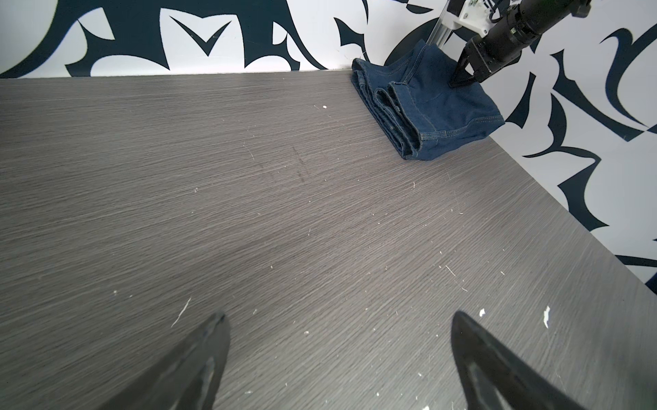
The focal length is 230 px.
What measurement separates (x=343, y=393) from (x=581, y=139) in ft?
2.158

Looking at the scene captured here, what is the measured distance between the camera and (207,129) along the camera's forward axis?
323 millimetres

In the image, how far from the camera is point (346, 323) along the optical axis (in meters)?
0.238

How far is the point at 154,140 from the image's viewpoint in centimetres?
28.9

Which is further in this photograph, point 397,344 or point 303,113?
point 303,113

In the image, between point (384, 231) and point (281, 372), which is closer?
point (281, 372)

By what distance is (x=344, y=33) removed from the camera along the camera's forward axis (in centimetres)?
51.4

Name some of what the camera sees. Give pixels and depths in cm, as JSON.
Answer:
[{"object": "folded dark blue denim skirt", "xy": [426, 110], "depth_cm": 46.3}]

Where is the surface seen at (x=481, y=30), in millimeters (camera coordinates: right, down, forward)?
(247, -263, 388)

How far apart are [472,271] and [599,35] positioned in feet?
1.660

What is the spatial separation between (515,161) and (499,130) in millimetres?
112

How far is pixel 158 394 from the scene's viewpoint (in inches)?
2.38

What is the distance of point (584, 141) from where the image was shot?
49.0 centimetres

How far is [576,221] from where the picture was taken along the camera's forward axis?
18.85 inches

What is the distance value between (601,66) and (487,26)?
0.886 feet

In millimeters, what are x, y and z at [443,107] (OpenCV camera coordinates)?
(220, -171, 467)

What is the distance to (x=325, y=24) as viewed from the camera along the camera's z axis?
477mm
